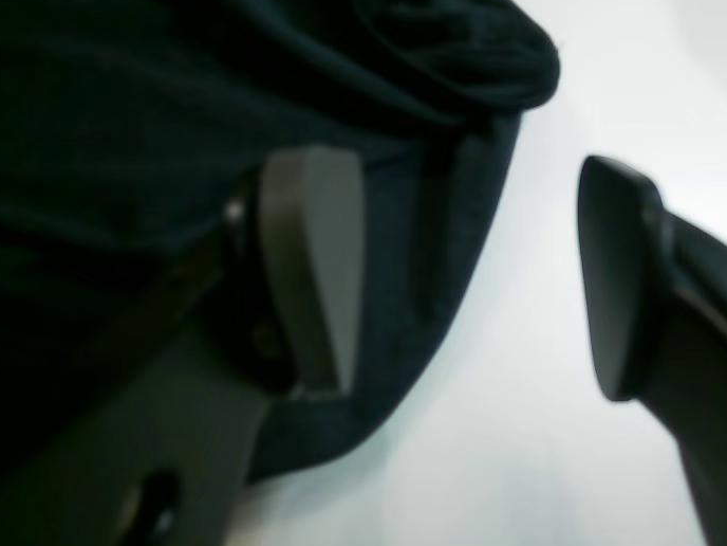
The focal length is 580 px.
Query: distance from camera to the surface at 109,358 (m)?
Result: 0.073m.
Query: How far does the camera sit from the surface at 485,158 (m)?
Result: 0.185m.
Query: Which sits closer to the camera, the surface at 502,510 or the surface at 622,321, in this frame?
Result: The surface at 622,321.
